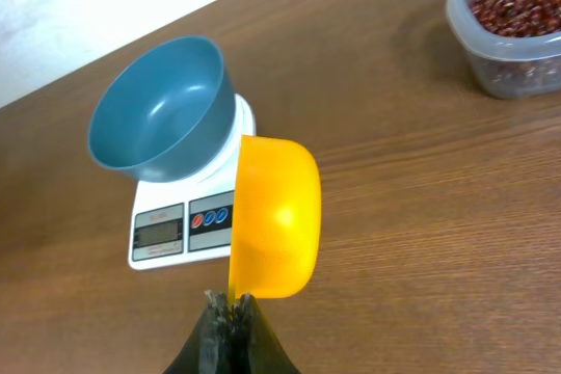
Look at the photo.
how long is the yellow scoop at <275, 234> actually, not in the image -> Roughly 0.052 m.
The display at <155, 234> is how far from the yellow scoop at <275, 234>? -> Roughly 0.285 m.
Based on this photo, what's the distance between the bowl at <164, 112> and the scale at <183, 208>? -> Roughly 0.133 m.
